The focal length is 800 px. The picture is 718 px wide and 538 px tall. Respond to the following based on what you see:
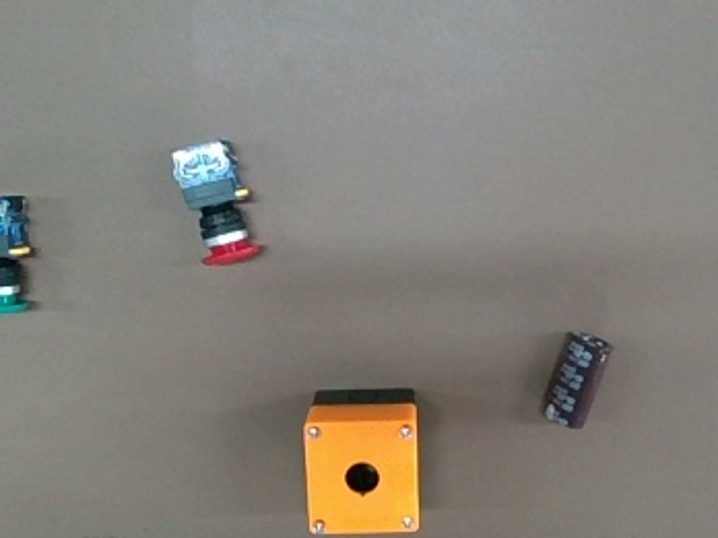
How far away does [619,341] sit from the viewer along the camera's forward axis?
554 millimetres

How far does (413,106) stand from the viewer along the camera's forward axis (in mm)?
528

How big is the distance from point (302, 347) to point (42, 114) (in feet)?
0.760

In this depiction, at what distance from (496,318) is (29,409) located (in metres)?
0.337

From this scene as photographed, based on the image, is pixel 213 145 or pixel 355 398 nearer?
pixel 213 145

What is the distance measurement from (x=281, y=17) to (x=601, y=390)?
33.8 cm

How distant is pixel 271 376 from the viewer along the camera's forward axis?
0.570 m

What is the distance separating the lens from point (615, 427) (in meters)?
0.566

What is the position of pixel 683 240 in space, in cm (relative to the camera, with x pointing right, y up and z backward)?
(22.5, 2.0, -53.8)

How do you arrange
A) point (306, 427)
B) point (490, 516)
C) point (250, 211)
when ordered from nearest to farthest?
point (306, 427), point (250, 211), point (490, 516)

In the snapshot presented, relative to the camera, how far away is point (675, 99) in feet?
1.704

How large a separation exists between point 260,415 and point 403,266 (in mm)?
148

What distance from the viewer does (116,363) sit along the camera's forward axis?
0.573 meters

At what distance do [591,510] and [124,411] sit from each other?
34.7cm

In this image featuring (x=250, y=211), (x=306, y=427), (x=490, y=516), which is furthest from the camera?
(x=490, y=516)

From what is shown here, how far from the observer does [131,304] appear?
22.18 inches

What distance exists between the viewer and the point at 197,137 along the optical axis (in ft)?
1.767

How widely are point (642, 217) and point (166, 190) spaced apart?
32.4cm

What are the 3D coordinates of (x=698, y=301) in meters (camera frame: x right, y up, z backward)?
(0.239, -0.023, -0.546)

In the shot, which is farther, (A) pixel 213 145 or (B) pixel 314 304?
(B) pixel 314 304

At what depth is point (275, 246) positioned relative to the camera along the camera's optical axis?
550 millimetres

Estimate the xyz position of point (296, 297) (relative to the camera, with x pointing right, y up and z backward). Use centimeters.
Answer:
(-4.3, -2.0, -55.7)

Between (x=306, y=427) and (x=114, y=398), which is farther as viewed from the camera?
(x=114, y=398)
